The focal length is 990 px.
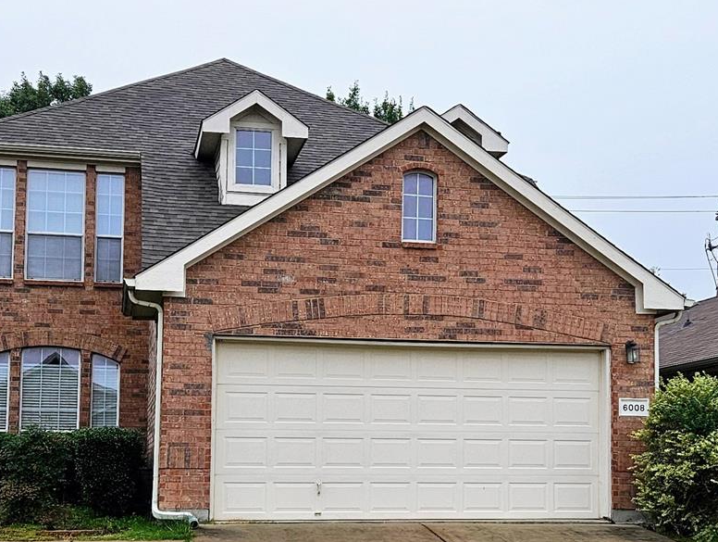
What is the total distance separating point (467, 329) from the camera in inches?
536

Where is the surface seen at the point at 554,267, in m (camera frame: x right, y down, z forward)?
(2.73, -0.05, 13.98)

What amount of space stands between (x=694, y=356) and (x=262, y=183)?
26.3ft

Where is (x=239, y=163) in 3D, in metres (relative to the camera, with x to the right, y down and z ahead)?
(-1.96, -1.75, 16.21)

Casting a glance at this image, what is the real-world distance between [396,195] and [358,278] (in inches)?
50.7

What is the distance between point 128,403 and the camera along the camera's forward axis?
16681mm

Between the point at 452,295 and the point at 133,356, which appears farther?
the point at 133,356

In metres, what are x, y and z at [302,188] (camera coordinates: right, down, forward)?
(-0.76, -1.09, 13.21)

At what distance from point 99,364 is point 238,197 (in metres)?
3.77

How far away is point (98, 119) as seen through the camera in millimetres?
18001

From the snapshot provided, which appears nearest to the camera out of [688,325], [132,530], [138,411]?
[132,530]

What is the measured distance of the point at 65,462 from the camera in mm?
13532

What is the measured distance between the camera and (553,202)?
14.0 m

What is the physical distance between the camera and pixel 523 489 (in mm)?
13617

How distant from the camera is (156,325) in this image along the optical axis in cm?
1317

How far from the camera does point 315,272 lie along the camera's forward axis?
1327 cm

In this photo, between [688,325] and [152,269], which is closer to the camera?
[152,269]

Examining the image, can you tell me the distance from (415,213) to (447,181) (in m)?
0.62

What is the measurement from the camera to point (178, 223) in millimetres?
15119

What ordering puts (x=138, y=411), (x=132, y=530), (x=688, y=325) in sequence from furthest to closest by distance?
(x=688, y=325)
(x=138, y=411)
(x=132, y=530)

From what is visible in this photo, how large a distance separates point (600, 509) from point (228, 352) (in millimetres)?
5539

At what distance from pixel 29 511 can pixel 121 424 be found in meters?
3.60
